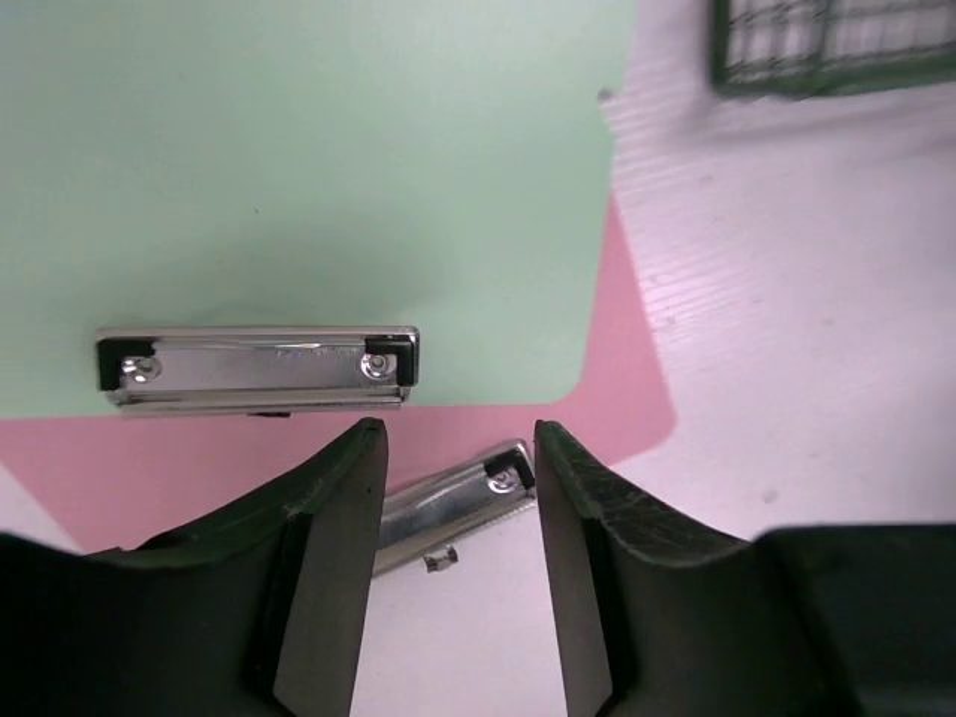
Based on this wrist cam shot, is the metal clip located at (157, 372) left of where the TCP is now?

yes

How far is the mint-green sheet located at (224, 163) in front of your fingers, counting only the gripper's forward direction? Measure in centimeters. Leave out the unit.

6.8

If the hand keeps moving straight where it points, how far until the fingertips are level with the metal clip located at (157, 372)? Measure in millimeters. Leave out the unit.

34

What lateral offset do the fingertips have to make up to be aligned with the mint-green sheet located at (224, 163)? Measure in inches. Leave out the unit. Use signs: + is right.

-2.6

